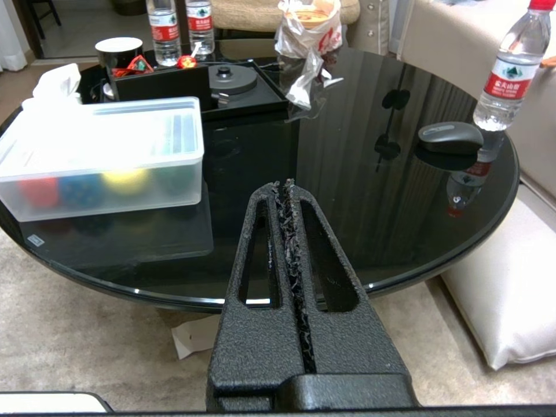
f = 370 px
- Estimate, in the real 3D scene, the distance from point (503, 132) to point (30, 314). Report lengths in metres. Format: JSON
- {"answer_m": 1.036}
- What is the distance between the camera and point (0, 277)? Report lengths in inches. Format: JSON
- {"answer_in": 34.9}
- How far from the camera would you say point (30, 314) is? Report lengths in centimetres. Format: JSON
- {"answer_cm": 81.0}
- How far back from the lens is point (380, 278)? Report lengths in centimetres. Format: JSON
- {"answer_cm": 41.7}
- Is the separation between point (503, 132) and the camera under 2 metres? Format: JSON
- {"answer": true}
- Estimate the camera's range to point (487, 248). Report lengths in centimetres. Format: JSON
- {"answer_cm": 86.7}
